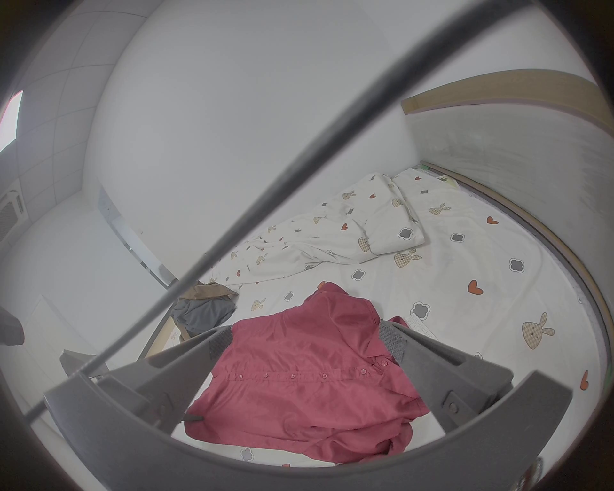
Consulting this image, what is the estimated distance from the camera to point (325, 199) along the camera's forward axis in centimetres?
111.7

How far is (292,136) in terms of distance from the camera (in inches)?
35.57

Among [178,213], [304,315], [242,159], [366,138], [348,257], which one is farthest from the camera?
[178,213]

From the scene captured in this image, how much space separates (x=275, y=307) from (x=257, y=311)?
10.2 cm

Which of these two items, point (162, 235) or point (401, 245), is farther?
point (162, 235)

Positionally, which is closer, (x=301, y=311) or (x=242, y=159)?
(x=301, y=311)

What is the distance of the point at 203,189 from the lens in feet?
3.739

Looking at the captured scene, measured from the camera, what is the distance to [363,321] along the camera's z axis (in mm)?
357

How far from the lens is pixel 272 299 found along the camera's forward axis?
68.4 centimetres

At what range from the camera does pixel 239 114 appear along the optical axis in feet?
2.723

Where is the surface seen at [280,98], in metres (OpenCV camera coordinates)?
(-0.151, -0.870, 0.772)

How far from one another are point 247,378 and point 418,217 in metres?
0.818

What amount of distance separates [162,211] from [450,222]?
6.858 feet

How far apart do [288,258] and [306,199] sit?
1.774ft

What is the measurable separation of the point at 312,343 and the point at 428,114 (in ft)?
3.386

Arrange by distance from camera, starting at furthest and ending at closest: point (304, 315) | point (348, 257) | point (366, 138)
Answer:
point (366, 138) → point (348, 257) → point (304, 315)

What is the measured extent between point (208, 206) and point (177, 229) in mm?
540

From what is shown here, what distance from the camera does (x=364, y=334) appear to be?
330mm

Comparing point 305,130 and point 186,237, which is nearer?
point 305,130

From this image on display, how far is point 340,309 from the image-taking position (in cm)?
37.6

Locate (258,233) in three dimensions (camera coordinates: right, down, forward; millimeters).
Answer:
(-392, -94, 1314)

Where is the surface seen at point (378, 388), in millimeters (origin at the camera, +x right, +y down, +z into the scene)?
(135, 269, 234)

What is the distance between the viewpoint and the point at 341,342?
0.360m
